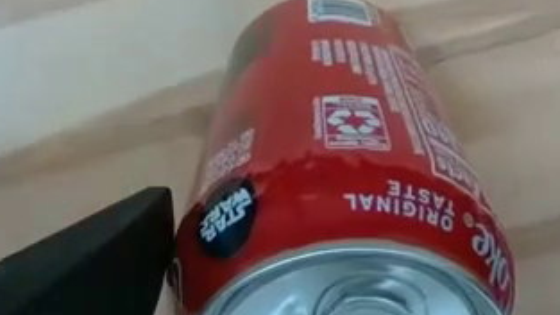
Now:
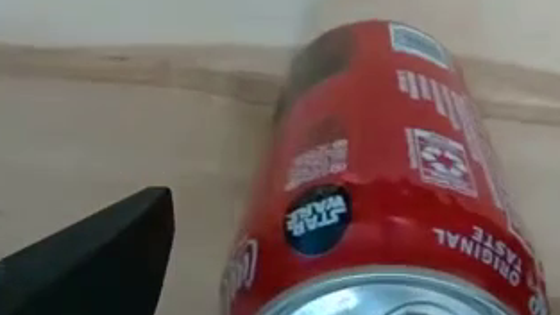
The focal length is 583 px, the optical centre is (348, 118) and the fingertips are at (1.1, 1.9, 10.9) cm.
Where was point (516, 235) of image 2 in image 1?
[442, 177]
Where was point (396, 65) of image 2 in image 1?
[310, 37]
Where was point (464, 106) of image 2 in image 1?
[388, 57]
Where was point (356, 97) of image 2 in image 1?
[265, 82]
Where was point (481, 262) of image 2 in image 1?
[404, 217]
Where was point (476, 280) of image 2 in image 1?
[402, 237]
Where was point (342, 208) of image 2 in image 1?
[247, 200]
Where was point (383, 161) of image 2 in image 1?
[287, 140]
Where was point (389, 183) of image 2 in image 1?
[292, 161]
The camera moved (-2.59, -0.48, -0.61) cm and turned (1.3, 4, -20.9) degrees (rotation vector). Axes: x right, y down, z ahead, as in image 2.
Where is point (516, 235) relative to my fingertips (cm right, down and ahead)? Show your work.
Match in image 1: (442, 177)
Lens distortion: small
With the camera's turn undone = (442, 177) rotated by (-1.3, -4, 20.9) degrees = (372, 212)
Disparity in x = 372 - 516 = -144 px
Pixels from centre = 372 - 348 = 24 px
Depth = (focal length * move right - pixels from centre * move ahead) / disparity = (583 * (-2.59) - 24 * (-0.61)) / (-144) = (-1509.97 - (-14.64)) / (-144) = -1495.33 / (-144) = 10.4 cm
Right of the camera = (x - centre x) * depth / focal length = (516 - 348) * 10.4 / 583 = 3.0 cm
Down from the camera = (y - centre y) * depth / focal length = (235 - 118) * 10.4 / 583 = 2.1 cm
Offset = (right, down, depth) - fingertips = (3.0, 2.1, 10.4) - (1.1, 1.9, 10.9) = (1.9, 0.2, -0.5) cm
Between the fingers? yes
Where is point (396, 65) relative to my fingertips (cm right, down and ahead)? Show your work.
Match in image 1: (310, 37)
Lens distortion: small
With the camera's turn undone = (310, 37) rotated by (-1.3, -4, 20.9) degrees = (299, 34)
Disparity in x = 299 - 396 = -97 px
Pixels from centre = 299 - 348 = -49 px
Depth = (focal length * move right - pixels from centre * move ahead) / disparity = (583 * (-2.59) - (-49) * (-0.61)) / (-97) = (-1509.97 - 29.89) / (-97) = -1539.86 / (-97) = 15.9 cm
Right of the camera = (x - centre x) * depth / focal length = (396 - 348) * 15.9 / 583 = 1.3 cm
Down from the camera = (y - centre y) * depth / focal length = (65 - 118) * 15.9 / 583 = -1.4 cm
Offset = (right, down, depth) - fingertips = (1.3, -1.4, 15.9) - (1.1, 1.9, 10.9) = (0.2, -3.3, 5.0) cm
Between the fingers? no
